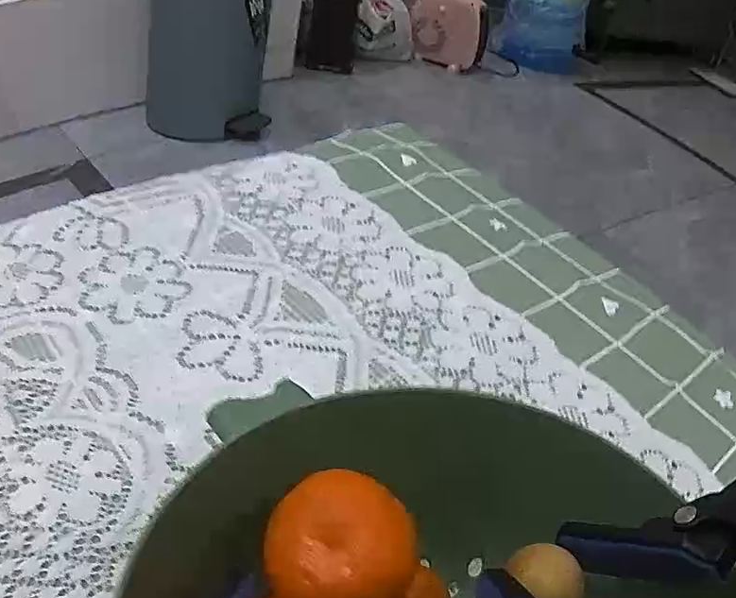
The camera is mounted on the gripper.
Q1. Work out how far the spot at pixel 276,58 is from the camera's viewpoint.
A1. About 66.7 inches.

Q2. How far back from the lens is the spot at pixel 105,569?
A2. About 9.7 inches.

Q3. For this image, determine the depth of the spot at pixel 652,316.
A3. About 17.6 inches.

Q4. Tell me how far it is between the spot at pixel 276,384 and the spot at pixel 105,569.
A4. About 5.0 inches.

Q5. Is the spot at pixel 77,308 more than 8 inches from where the picture was taken? Reply YES or NO.
A5. YES.

Q6. Is the spot at pixel 173,462 at a shallower depth than the spot at pixel 276,384? Reply YES or NO.
A6. YES.

